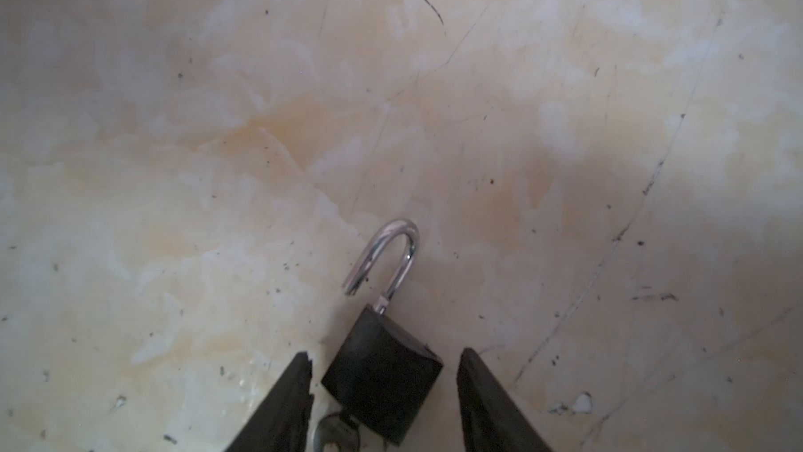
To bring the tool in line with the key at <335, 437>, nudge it left.
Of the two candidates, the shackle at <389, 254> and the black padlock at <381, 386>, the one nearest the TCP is the black padlock.
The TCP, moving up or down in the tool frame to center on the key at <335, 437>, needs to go 1 inch down.
